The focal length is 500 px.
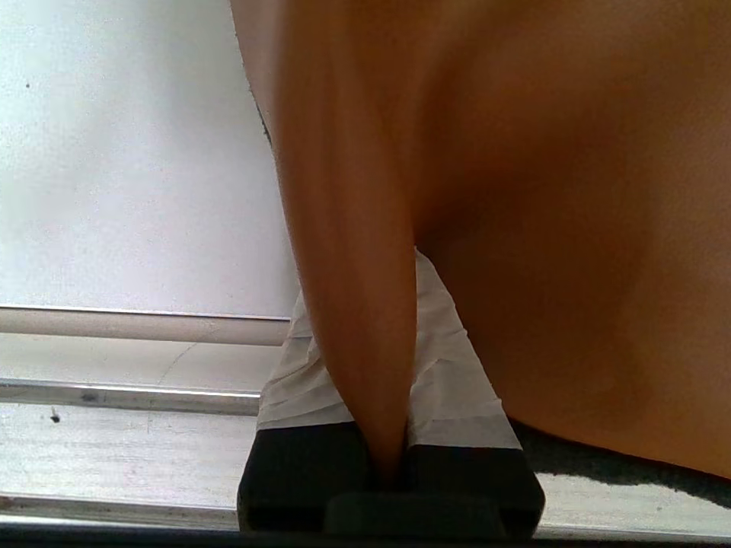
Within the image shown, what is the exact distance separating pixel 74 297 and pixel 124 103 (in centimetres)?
7.4

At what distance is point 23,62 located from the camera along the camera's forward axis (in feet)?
0.55

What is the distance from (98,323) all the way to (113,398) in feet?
0.09

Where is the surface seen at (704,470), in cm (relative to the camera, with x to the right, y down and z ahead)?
(11.8, 6.9, 18.2)

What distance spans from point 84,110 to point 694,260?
0.722ft

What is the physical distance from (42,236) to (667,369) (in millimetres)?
228

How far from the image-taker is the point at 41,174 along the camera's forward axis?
0.17 meters

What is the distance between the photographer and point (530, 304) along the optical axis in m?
0.17

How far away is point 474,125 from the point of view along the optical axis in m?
0.15

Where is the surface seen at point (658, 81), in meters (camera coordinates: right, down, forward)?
(0.091, -0.060, 0.163)

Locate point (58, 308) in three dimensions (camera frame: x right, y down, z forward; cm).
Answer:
(-11.3, 1.3, 17.2)

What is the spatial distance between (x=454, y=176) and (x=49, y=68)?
0.491 ft

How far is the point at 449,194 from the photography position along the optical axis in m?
0.16

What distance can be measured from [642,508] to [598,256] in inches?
3.64

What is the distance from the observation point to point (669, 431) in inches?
7.09

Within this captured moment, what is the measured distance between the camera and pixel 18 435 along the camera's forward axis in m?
0.17

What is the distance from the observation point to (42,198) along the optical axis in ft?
0.57

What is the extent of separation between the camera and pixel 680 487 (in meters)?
0.18
